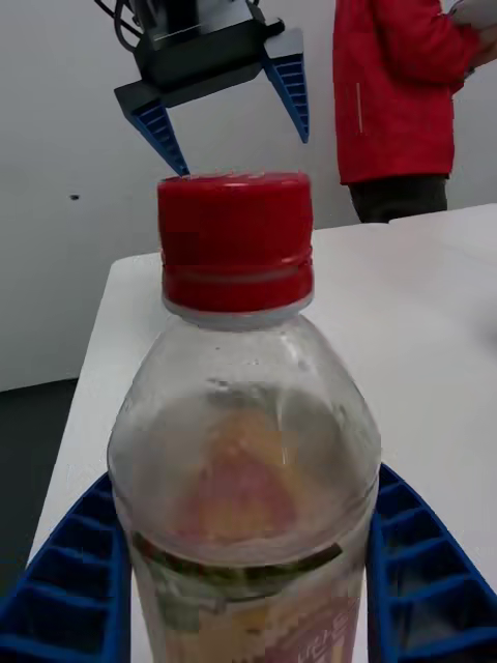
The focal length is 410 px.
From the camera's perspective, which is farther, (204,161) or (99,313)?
(204,161)

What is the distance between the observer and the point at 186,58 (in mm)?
335

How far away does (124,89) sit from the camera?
1.127 feet

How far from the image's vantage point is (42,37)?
1.221 meters

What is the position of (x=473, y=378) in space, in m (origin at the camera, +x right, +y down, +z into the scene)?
(0.209, 0.040, 0.367)

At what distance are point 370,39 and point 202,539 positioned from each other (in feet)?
4.105

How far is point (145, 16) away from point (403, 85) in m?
0.920

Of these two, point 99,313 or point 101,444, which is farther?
point 99,313

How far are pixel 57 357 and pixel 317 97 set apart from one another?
144.9cm

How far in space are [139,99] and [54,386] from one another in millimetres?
1719

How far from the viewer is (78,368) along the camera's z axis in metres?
1.778

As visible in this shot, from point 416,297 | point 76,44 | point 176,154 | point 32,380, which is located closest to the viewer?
point 176,154

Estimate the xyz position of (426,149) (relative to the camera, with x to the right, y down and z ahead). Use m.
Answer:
(0.480, -0.489, 1.065)

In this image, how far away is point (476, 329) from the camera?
1.462 feet

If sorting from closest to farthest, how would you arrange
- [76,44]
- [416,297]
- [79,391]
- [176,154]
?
1. [176,154]
2. [79,391]
3. [416,297]
4. [76,44]

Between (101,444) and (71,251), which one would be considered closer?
(101,444)

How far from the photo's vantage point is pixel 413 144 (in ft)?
3.481

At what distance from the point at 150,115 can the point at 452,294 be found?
42.6 cm

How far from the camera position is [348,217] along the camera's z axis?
67.77 inches

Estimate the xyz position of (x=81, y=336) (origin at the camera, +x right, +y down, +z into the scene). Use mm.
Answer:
(-685, 7, 1708)

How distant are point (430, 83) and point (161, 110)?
97.1 centimetres

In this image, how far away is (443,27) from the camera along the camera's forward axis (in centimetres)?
94.2

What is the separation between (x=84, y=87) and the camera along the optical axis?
130.5 centimetres
